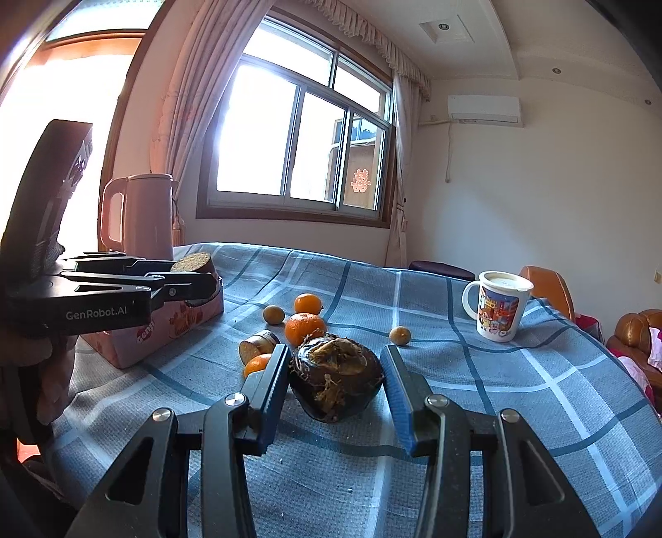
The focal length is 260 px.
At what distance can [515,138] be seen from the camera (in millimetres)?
1647

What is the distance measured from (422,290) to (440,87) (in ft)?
9.470

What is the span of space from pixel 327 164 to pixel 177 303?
1863 millimetres

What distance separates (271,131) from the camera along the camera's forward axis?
140.3 cm

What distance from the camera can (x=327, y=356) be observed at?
0.105 m

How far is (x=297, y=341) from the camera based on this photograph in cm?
27.1

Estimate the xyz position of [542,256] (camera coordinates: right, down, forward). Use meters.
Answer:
(1.871, -0.253, 1.699)

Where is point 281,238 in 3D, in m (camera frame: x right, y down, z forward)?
(-0.337, -0.296, 1.597)

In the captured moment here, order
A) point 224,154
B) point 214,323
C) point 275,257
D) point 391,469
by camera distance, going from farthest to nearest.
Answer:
point 224,154, point 275,257, point 214,323, point 391,469

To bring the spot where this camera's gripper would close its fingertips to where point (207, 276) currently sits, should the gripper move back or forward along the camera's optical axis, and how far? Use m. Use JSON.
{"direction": "forward", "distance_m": 0.031}

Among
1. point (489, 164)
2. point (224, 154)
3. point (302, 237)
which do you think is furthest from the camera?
point (489, 164)

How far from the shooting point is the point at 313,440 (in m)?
0.153

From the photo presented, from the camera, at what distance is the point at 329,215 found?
1843mm

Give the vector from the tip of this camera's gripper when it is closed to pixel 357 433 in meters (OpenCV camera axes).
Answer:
(0.016, 0.073, 0.035)

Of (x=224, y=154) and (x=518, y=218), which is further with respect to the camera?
(x=518, y=218)

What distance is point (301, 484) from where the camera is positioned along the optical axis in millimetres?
116

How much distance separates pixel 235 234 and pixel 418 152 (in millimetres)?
2139

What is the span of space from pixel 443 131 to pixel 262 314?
2.735m

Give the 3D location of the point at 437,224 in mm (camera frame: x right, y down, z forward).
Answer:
(1060, -621, 2387)

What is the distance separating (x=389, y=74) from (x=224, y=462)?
2807 millimetres

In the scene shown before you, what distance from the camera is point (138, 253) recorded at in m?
0.436

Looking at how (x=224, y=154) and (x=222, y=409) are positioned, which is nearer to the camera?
(x=222, y=409)

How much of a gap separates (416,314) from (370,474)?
1.057ft

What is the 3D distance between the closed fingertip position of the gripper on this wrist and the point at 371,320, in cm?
25.6

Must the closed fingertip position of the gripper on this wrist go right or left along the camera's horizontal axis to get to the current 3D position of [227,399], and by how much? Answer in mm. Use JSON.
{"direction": "left", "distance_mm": 37}

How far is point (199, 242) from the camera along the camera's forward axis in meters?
1.203

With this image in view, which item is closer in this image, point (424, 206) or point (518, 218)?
point (518, 218)
